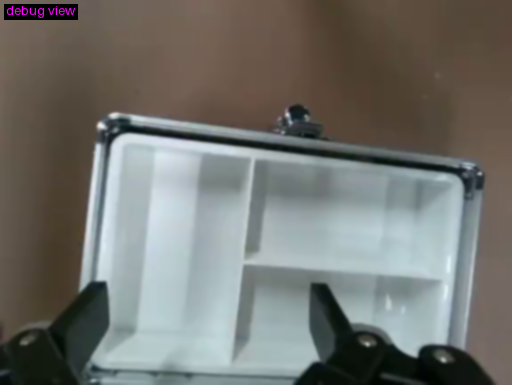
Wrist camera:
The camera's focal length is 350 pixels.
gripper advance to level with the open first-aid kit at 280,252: 92 mm.
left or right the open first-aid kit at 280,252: Right.
